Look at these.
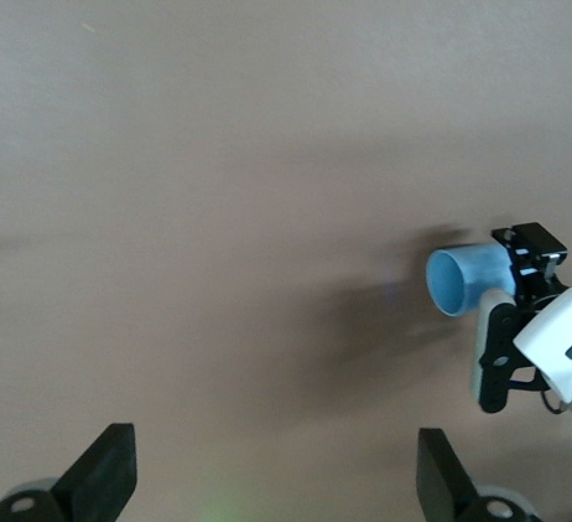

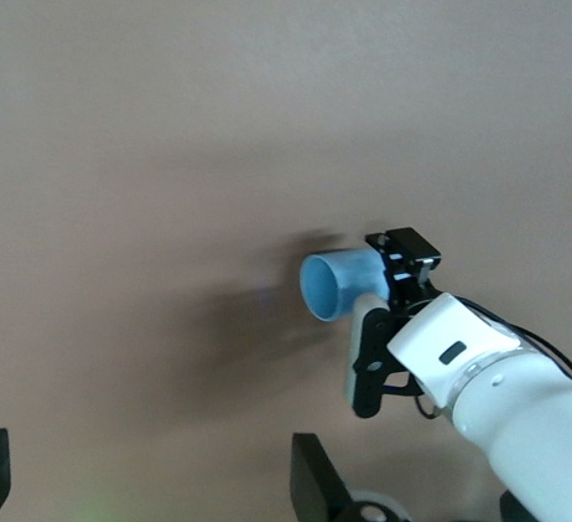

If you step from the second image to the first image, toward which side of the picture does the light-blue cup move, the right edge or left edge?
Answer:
Right edge
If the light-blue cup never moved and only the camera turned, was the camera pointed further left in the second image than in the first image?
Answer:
No
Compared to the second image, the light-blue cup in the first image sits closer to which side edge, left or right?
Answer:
Right
